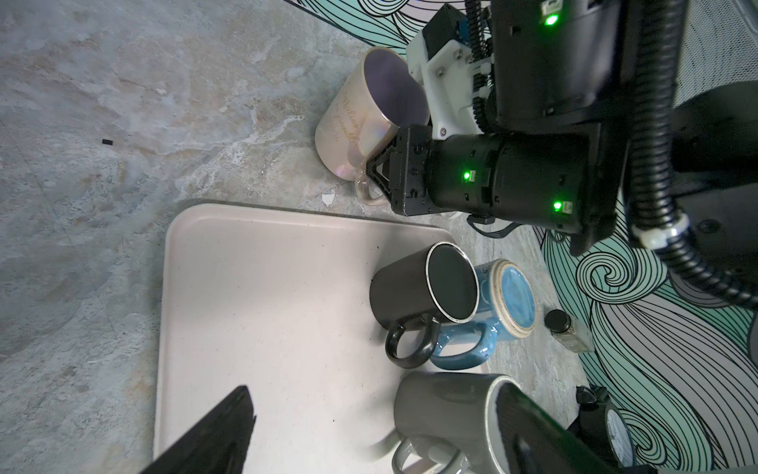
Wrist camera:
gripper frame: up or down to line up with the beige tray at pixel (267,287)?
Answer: Shift down.
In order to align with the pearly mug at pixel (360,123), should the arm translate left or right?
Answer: Looks like left.
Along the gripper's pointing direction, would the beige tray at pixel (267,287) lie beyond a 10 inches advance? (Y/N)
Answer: N
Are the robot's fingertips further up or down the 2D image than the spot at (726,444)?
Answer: The robot's fingertips are further up in the 2D image.
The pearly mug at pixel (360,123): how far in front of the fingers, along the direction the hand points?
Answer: 228 millimetres along the approach axis.
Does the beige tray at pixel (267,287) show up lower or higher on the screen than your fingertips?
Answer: The beige tray at pixel (267,287) is higher in the frame.
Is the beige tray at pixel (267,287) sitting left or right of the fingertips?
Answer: The answer is left.
